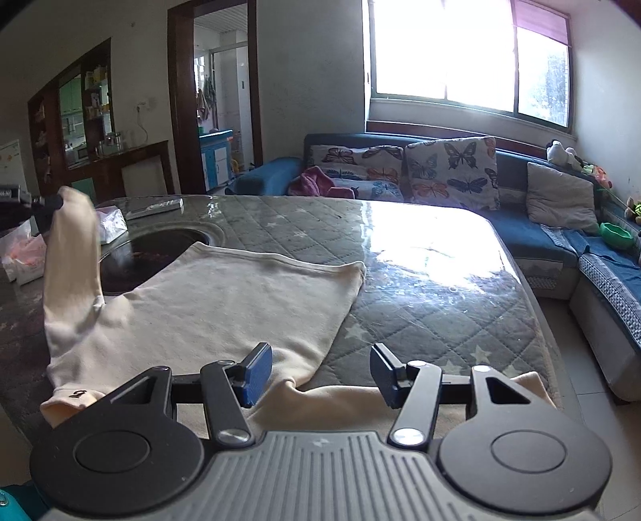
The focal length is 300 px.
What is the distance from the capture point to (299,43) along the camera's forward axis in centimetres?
162.9

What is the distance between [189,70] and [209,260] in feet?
8.37

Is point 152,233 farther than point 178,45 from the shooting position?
No

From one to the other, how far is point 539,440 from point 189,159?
9.466 ft

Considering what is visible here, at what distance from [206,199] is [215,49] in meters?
3.96

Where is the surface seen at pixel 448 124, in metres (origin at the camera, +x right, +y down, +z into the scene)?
(1.135, -1.376, 2.219)

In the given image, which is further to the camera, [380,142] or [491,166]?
[380,142]

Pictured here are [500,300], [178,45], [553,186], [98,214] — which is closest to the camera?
[500,300]

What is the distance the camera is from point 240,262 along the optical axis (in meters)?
0.42

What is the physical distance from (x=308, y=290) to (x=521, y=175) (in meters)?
2.01

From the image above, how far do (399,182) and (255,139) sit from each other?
115.5 cm

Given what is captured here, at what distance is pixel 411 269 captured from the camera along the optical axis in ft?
1.30

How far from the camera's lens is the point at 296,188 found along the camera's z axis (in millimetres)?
1652

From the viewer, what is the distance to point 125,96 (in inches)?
78.32

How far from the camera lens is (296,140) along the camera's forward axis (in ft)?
6.65

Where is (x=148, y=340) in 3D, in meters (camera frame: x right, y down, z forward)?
(-0.186, 0.068, 0.277)

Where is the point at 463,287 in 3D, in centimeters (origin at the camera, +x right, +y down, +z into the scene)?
(18.6, 1.2, 35.9)

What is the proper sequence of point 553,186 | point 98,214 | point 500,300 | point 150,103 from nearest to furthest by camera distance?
point 500,300, point 98,214, point 553,186, point 150,103

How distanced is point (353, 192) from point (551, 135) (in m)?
2.24

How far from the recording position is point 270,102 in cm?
191.0

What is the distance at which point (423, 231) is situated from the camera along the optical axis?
51.0 cm

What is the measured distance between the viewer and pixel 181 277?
38.8 cm

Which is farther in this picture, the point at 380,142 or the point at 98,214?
the point at 380,142
